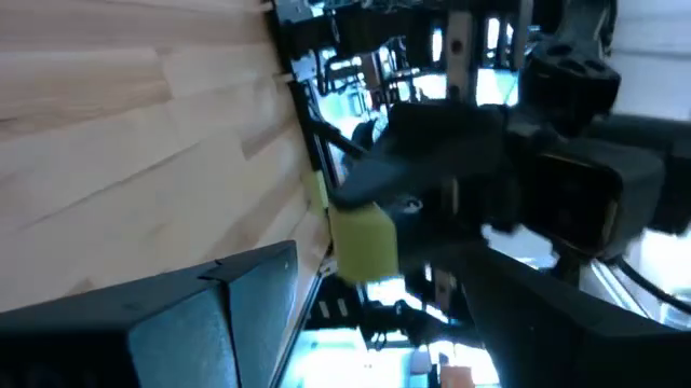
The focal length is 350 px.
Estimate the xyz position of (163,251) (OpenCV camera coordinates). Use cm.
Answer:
(-14.7, 4.3, 27.7)

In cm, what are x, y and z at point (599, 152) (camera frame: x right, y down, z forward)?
(12.5, -2.3, 17.2)

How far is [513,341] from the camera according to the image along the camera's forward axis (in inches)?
3.14

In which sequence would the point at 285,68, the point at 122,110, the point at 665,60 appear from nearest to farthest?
the point at 122,110 → the point at 285,68 → the point at 665,60

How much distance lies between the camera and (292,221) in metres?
0.520

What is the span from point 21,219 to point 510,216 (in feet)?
0.860

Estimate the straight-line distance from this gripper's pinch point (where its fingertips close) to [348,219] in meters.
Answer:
0.029

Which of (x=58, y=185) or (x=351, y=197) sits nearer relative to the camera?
(x=351, y=197)

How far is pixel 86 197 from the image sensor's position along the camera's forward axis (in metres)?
0.223

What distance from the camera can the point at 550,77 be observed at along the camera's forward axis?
0.246m

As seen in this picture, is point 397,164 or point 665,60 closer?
point 397,164

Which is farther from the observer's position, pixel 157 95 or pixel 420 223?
pixel 157 95

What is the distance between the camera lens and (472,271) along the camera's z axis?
0.325 ft

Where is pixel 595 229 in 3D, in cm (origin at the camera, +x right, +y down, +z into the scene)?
(11.6, 1.5, 16.3)

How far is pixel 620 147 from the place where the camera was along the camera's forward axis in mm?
180

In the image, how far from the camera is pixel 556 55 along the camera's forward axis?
0.259 m

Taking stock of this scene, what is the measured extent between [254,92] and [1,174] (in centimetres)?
31.7

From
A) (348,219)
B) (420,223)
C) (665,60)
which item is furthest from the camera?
(665,60)

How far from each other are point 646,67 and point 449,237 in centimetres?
374.8

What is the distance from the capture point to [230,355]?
2.46 inches

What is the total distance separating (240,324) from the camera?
6.6 cm

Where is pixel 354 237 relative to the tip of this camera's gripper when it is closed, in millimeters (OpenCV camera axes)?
(-8, -3, 27)

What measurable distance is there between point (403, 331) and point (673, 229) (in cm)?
63.5

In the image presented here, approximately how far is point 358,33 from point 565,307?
1.763 feet

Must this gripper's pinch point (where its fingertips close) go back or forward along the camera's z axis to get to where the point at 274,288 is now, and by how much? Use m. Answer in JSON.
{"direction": "back", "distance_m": 0.025}

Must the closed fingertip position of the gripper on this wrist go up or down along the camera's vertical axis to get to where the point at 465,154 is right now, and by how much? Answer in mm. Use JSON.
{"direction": "up", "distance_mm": 38}

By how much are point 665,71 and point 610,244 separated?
12.061 ft
